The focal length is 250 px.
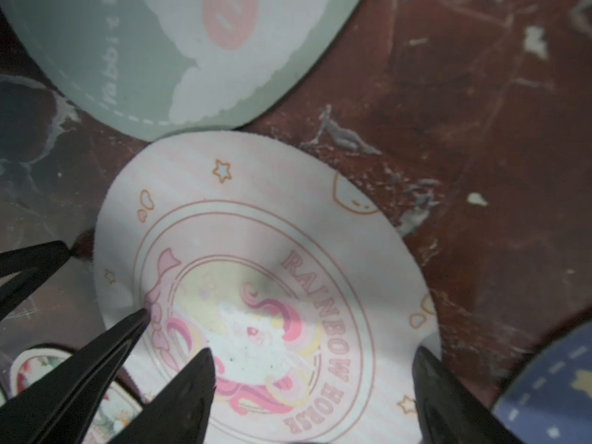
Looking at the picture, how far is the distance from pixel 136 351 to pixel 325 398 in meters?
0.115

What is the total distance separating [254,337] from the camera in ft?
0.398

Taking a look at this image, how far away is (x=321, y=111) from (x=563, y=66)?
0.215 ft

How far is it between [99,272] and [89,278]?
1.1 centimetres

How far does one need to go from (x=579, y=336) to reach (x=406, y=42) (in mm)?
101

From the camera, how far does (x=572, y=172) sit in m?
0.065

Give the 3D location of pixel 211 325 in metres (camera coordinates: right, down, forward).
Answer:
(-0.042, 0.048, 0.129)

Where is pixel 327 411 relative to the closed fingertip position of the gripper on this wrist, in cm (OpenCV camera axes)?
(0.9, 3.5, 2.4)

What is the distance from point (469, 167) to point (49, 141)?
0.189m

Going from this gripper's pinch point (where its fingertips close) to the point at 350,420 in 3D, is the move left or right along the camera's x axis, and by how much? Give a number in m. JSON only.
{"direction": "right", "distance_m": 0.019}

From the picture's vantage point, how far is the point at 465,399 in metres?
0.066

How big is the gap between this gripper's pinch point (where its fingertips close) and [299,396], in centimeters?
4.0

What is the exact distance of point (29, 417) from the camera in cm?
9.0

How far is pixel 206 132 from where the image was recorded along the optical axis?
0.100 metres

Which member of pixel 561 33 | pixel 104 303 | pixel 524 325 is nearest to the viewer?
pixel 561 33

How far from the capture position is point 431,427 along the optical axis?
8.0 cm

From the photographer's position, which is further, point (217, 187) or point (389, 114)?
point (217, 187)

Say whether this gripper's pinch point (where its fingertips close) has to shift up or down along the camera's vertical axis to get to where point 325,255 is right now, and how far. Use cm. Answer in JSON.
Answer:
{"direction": "up", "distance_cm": 3.7}

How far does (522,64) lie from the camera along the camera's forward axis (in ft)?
0.206

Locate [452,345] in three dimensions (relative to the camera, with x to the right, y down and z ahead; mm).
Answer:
(59, 43, 90)

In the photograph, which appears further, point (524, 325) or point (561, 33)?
point (524, 325)

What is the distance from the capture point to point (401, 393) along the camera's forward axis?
10.3 centimetres

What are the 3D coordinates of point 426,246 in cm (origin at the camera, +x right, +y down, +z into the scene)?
(4.6, 0.8, 8.4)

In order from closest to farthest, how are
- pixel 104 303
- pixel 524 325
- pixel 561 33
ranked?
pixel 561 33 → pixel 524 325 → pixel 104 303

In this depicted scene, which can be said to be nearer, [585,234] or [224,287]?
[585,234]

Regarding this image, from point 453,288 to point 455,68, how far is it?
66 mm

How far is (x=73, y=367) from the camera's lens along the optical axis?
105 millimetres
